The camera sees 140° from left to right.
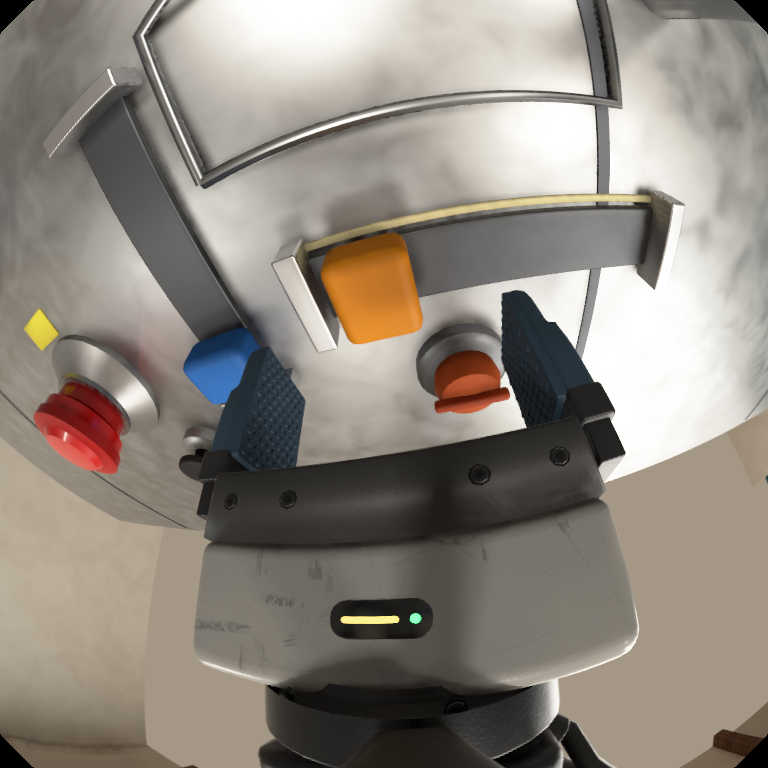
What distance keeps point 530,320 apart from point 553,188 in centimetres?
13.4

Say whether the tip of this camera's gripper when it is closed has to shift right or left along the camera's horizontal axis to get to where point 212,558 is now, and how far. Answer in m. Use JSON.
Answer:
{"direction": "left", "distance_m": 0.044}

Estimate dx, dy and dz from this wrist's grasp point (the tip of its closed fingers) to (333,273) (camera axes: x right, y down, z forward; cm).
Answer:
(-3.0, -4.5, 2.7)

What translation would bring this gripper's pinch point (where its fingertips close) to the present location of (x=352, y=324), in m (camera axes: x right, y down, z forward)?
(-0.021, -0.022, 0.052)

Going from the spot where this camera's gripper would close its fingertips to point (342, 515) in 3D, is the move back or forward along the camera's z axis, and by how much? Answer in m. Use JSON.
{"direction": "back", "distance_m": 0.069}

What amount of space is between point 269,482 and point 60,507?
127.18 inches

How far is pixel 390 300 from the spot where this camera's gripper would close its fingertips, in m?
0.052

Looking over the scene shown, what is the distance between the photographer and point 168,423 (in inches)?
12.90

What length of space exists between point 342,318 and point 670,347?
1.205 ft

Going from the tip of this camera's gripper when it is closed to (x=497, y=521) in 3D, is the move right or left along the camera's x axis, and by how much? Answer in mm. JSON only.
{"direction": "right", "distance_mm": 19}

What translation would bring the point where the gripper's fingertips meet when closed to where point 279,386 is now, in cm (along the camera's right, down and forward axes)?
(-4.6, 1.4, -0.5)

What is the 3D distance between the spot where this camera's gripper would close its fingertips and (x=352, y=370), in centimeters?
14.5

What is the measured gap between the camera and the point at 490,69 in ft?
0.331

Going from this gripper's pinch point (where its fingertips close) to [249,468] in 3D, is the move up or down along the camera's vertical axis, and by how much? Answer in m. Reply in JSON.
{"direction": "down", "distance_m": 0.042}

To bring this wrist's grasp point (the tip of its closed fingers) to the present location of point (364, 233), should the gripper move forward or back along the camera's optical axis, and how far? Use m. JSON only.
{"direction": "forward", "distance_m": 0.047}

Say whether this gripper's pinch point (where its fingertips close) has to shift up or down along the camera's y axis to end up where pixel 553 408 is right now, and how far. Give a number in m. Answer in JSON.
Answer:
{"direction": "down", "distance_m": 0.020}

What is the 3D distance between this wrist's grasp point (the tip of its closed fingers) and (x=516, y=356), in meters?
0.051

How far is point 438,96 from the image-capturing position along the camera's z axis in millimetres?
112

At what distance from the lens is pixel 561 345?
8.4cm

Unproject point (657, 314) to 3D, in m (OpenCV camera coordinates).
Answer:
(0.273, -0.069, 0.224)
